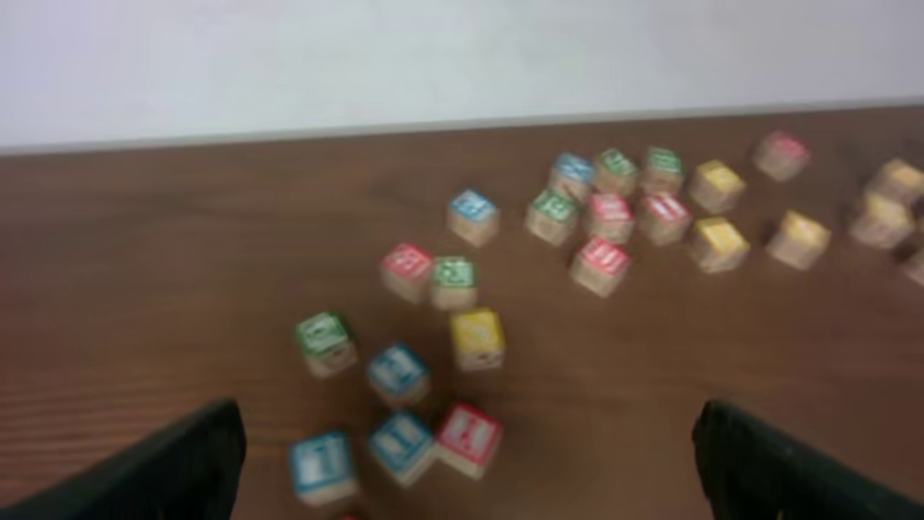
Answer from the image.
(1) In a swap of the block located at (319, 455) and the yellow cube located at (480, 347), is the block located at (319, 455)'s trip across the image toward the right or left?
Solution: right
(2) Would a person facing the camera see the yellow cube located at (480, 347) to the right of the plain-faced cube located at (328, 348)?
Solution: no
(3) If objects were handed over in order from the top of the image to the bottom, which of the plain-faced cube located at (328, 348) or the block located at (319, 455) would be handed over last?
Solution: the block
(4) Reading the photo right to left like a line of Arabic text, do you come to the block located at (319, 455) before or after the photo's centre?
Solution: after
